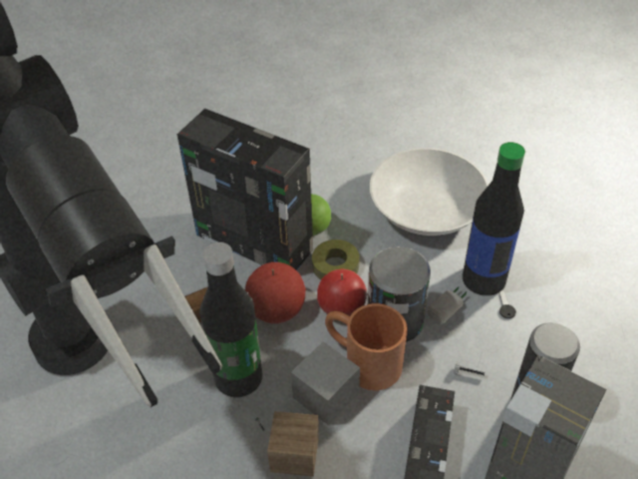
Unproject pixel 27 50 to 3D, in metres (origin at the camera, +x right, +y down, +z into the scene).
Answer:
(-0.535, -0.347, 1.449)

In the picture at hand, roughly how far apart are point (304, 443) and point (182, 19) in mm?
946

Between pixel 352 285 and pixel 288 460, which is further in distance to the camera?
pixel 352 285

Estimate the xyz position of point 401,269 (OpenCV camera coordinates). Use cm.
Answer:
(9.8, 3.6, 94.2)

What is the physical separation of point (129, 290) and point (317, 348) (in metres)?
0.295

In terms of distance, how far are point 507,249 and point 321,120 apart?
1.455 feet

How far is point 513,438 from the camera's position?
755 millimetres

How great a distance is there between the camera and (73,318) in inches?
37.07

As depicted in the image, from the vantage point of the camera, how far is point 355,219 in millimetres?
1151

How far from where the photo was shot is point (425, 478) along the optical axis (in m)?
0.839

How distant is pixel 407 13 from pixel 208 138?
68.1 cm

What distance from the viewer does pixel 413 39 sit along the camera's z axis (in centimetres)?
145.2

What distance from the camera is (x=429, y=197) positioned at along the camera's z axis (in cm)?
117.3

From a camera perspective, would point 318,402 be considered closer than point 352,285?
Yes

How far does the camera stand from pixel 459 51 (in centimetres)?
142.5

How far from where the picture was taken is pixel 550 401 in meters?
0.732

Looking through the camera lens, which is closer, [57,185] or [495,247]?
[57,185]
